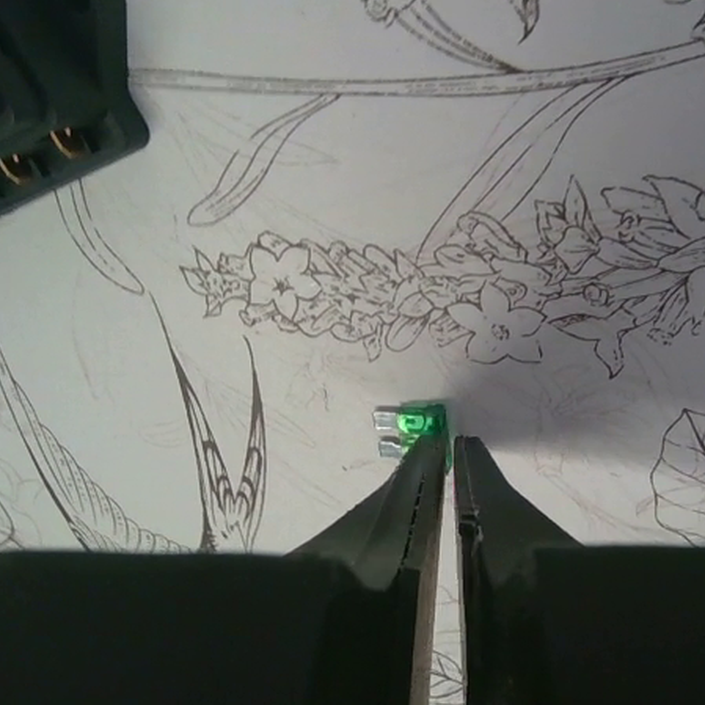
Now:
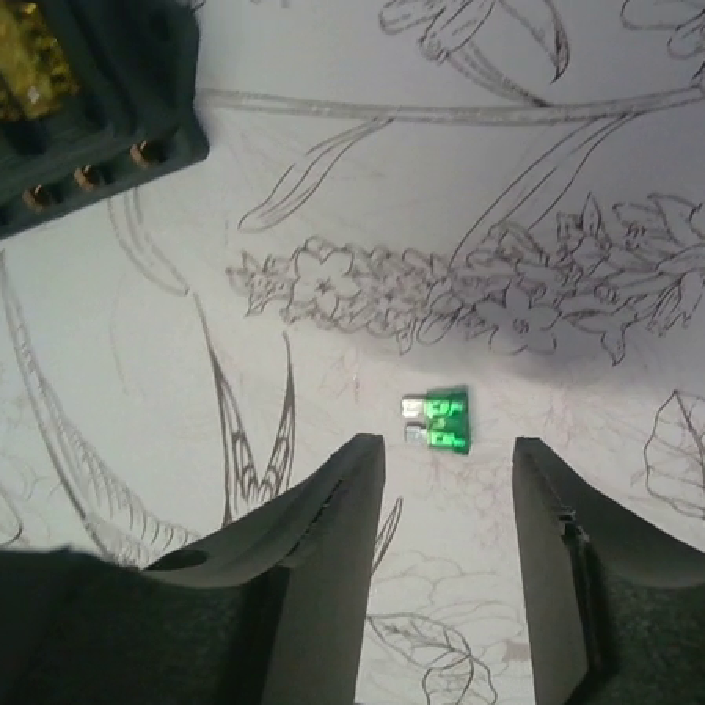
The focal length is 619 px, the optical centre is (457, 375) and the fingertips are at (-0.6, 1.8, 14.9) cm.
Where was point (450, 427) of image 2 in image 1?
[426, 443]
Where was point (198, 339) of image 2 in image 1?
[159, 342]
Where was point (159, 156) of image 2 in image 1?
[91, 144]
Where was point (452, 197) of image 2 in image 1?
[414, 183]
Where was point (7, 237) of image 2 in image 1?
out of view
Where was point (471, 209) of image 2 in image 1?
[436, 197]
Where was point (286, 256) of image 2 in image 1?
[240, 253]
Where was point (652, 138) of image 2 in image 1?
[645, 107]
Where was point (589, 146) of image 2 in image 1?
[569, 119]
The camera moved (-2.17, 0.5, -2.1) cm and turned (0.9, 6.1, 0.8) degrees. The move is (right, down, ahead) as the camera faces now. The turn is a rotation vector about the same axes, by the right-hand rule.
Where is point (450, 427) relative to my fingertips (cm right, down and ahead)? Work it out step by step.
Same point in image 1: (426, 443)
Lens distortion: small
With the camera's turn undone = (426, 443) rotated by (-0.9, -6.1, -0.8) degrees = (360, 455)
Parallax in x = 360 - 450 = -90 px
Pixels from centre = 360 - 457 = -97 px
Depth = (focal length * move right - pixels from centre * move ahead) / parallax = (619 * (-2.17) - (-97) * (-2.1)) / (-90) = (-1343.23 - 203.7) / (-90) = -1546.93 / (-90) = 17.2 cm
Right of the camera = (x - centre x) * depth / focal length = (450 - 457) * 17.2 / 619 = -0.2 cm
Down from the camera = (y - centre y) * depth / focal length = (427 - 375) * 17.2 / 619 = 1.4 cm
Offset = (right, down, depth) - fingertips = (-0.2, 1.4, 17.2) - (-0.6, 1.8, 14.9) = (0.4, -0.4, 2.3) cm
Between the fingers? no
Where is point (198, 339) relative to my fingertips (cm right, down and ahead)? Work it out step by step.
Same point in image 1: (159, 342)
Lens distortion: small
With the camera's turn undone = (159, 342) rotated by (-0.9, -6.1, -0.8) degrees = (73, 355)
Parallax in x = 73 - 198 = -125 px
Pixels from centre = 73 - 457 = -384 px
Depth = (focal length * move right - pixels from centre * move ahead) / parallax = (619 * (-2.17) - (-384) * (-2.1)) / (-125) = (-1343.23 - 806.4) / (-125) = -2149.63 / (-125) = 17.2 cm
Right of the camera = (x - centre x) * depth / focal length = (198 - 457) * 17.2 / 619 = -7.2 cm
Down from the camera = (y - centre y) * depth / focal length = (339 - 375) * 17.2 / 619 = -1.0 cm
Offset = (right, down, depth) - fingertips = (-7.2, -1.0, 17.2) - (-0.6, 1.8, 14.9) = (-6.6, -2.8, 2.3) cm
Between the fingers? no
